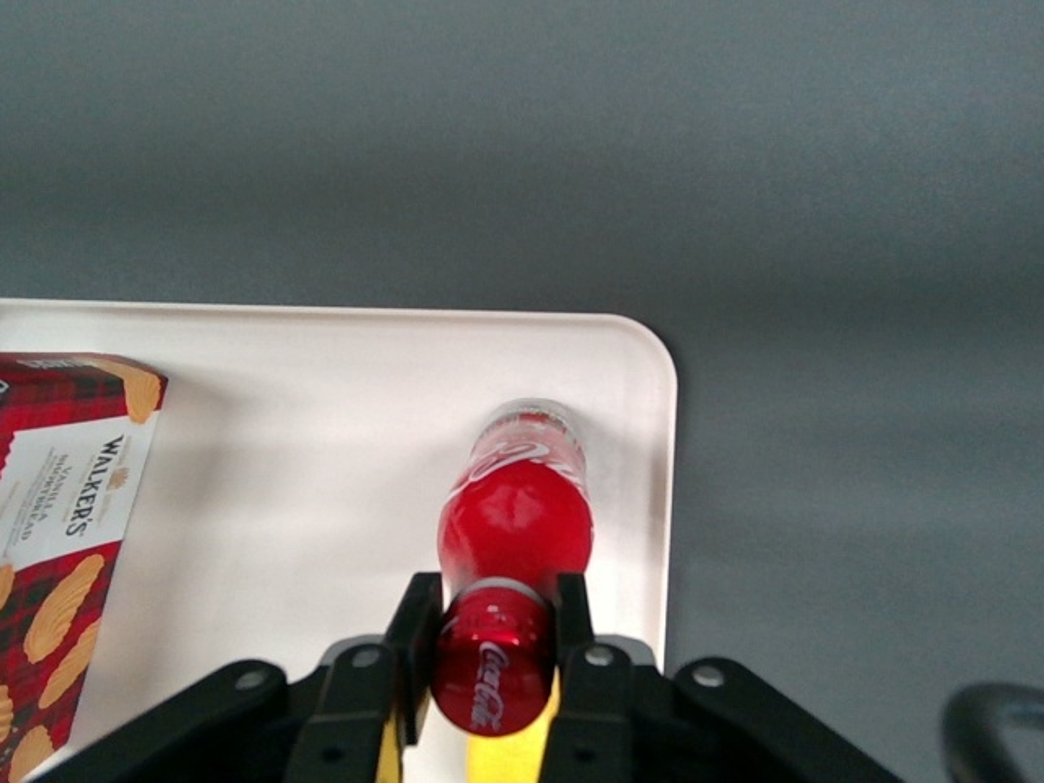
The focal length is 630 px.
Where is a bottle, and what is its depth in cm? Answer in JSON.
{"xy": [516, 529], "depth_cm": 15.8}
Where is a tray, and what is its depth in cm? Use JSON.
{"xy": [317, 431], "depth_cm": 31.4}
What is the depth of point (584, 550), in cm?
17.3
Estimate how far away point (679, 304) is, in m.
0.306
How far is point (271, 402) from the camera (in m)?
0.314
